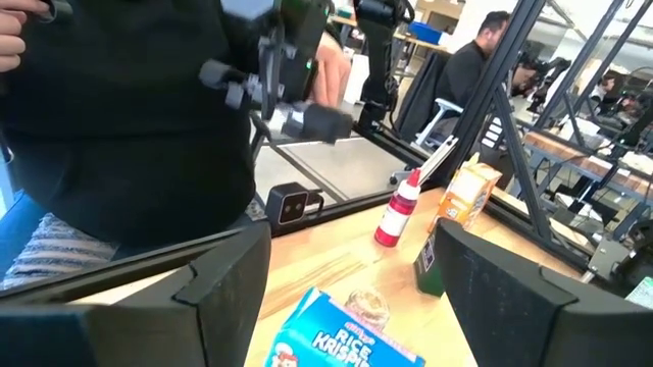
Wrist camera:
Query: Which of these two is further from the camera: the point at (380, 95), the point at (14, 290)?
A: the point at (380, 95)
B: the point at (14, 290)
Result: A
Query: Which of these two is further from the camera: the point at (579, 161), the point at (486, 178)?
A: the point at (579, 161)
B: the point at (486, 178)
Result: A
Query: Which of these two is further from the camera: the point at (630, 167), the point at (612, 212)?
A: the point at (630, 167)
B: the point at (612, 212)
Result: B
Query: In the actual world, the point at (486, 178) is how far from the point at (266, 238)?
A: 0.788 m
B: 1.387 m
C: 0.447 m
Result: C
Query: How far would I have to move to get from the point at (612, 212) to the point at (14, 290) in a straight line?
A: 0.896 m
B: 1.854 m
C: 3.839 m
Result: C
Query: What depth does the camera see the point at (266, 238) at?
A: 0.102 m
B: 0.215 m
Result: A
